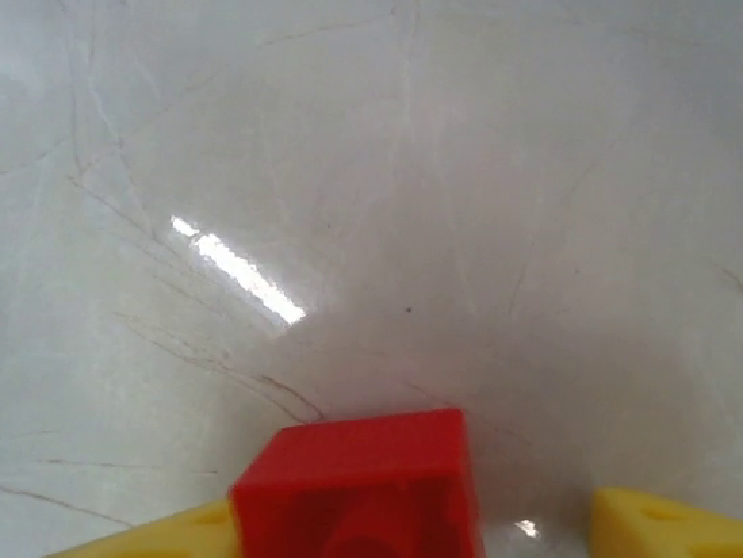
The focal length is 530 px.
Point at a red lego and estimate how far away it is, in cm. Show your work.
Pixel: (356, 512)
Opposite edges: (243, 547), (475, 522)
Apparent size = sqrt((475 - 243)^2 + (547 - 522)^2) = 233 px
Real size ≈ 3.2 cm
Distance = focal length * real size / apparent size = 530 * 3.2 / 233 = 7.3 cm
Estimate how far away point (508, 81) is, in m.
0.078
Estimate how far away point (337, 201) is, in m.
0.084
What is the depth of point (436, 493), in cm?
7.0
